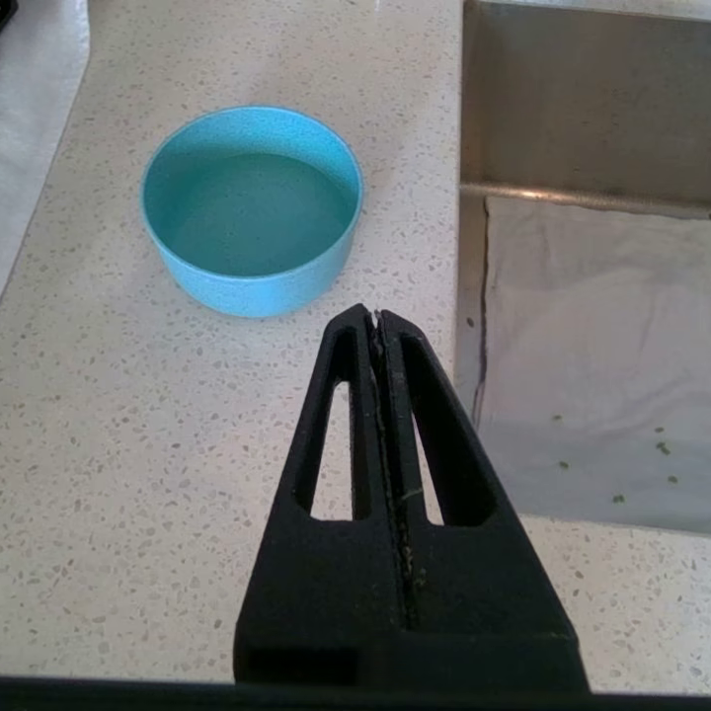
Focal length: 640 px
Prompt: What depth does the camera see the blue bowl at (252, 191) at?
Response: It's about 14.6 inches away.

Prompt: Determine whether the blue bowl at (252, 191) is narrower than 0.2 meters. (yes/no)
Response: yes

